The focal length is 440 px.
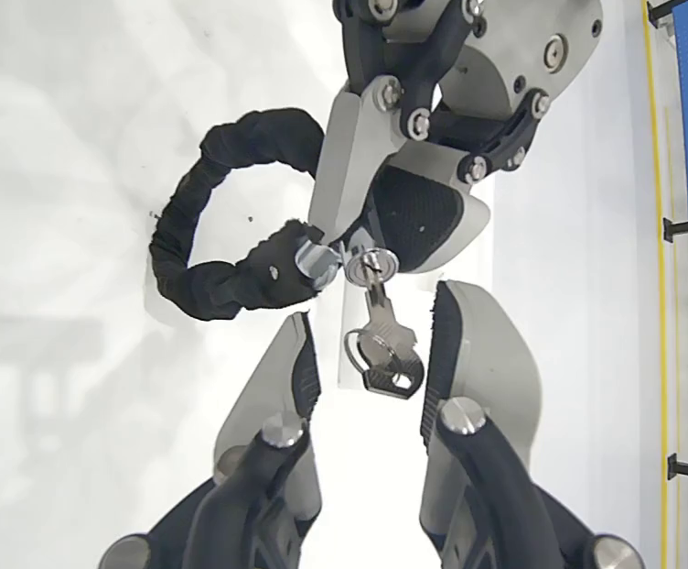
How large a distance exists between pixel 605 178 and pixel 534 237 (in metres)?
0.74

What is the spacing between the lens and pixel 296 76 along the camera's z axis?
48.4cm

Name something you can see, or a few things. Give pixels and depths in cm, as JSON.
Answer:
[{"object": "keyhole", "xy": [370, 268], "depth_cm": 14.4}, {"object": "silver key", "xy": [382, 329], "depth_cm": 12.9}]

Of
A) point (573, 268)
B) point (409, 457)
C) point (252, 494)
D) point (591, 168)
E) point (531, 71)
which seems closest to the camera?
point (252, 494)

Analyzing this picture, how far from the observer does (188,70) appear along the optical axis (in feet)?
1.39

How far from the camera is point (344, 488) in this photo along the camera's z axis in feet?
1.55

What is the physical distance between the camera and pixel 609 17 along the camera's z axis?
2240mm

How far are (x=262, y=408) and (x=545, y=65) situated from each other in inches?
5.62

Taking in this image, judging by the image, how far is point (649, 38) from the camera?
8.297 feet

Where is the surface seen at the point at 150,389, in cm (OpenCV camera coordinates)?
(-16.6, 9.0, 38.0)

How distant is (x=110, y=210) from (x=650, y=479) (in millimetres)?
2864

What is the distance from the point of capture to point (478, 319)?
0.330 feet

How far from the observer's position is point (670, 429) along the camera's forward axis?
2.35 metres

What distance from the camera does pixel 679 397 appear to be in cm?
232.6

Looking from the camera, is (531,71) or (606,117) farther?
(606,117)

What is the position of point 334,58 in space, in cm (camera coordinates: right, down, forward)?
(-1.3, -25.6, 51.1)

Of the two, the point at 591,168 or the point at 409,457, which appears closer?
the point at 409,457

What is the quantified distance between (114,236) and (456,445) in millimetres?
373
